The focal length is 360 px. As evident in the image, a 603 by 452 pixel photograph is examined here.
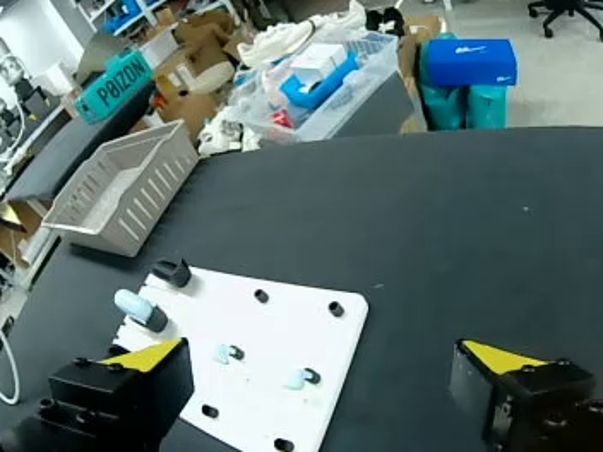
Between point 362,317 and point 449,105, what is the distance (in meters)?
1.178

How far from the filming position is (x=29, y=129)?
2839mm

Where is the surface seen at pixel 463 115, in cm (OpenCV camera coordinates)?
(63.2, -43.3, 126.9)

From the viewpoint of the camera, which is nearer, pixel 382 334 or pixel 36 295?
pixel 382 334

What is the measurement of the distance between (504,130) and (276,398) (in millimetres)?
360

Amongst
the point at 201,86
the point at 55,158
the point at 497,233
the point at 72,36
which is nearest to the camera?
the point at 497,233

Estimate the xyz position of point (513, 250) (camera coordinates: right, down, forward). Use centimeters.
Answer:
(17.7, 2.2, 26.7)

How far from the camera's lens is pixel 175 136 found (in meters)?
0.559

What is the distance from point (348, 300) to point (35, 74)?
5.023 metres

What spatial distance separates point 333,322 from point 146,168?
1.247 feet

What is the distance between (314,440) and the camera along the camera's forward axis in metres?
0.235

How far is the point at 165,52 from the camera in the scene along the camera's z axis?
2.789 metres

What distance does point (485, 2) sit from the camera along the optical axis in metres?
2.257

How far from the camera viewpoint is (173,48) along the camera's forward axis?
283.2 centimetres

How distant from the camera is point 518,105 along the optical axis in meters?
1.425

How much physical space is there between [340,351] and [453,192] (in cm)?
18.8

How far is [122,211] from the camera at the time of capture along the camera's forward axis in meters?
0.488

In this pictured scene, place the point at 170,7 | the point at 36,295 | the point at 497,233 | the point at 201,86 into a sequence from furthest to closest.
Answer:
the point at 170,7, the point at 201,86, the point at 36,295, the point at 497,233

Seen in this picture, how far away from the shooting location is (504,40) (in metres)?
1.056

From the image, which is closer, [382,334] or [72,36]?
[382,334]

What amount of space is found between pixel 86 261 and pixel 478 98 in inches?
48.87

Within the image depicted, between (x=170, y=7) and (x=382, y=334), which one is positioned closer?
(x=382, y=334)

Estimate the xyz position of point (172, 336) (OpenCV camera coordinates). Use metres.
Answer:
(-0.142, 0.121, 0.365)
